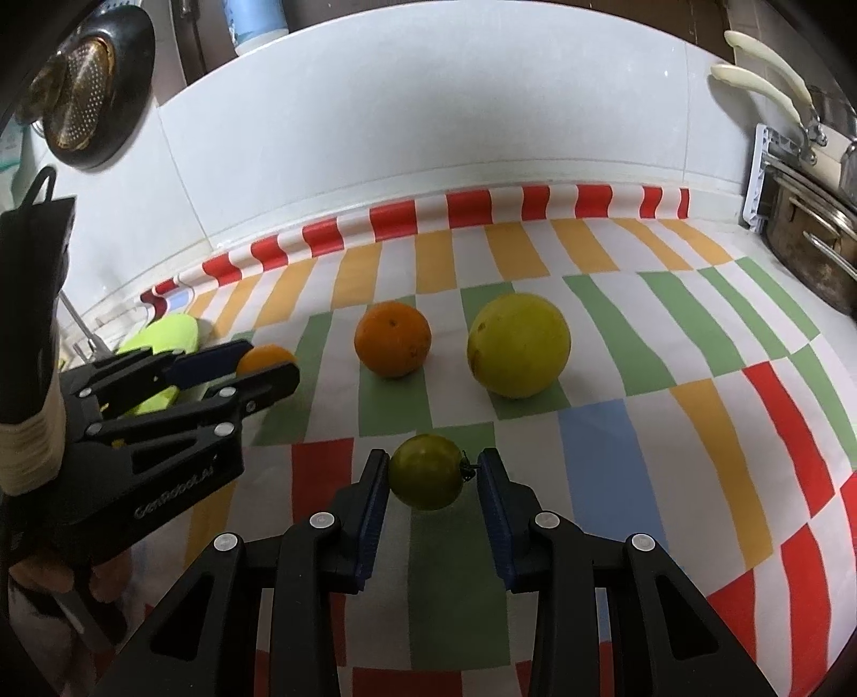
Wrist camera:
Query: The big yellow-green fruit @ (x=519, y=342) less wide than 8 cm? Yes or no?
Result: Yes
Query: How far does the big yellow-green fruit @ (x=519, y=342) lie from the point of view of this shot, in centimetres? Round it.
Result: Around 14 cm
